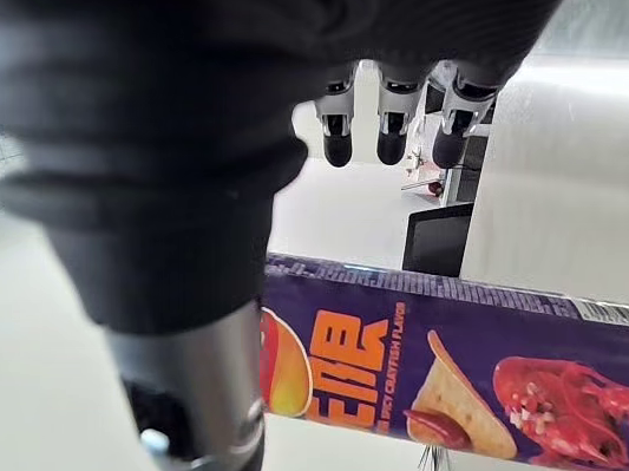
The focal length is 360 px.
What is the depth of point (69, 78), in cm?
4.3
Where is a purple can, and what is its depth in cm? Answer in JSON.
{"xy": [600, 388], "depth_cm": 11.4}
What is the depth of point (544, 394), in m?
0.115
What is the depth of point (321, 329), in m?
0.122
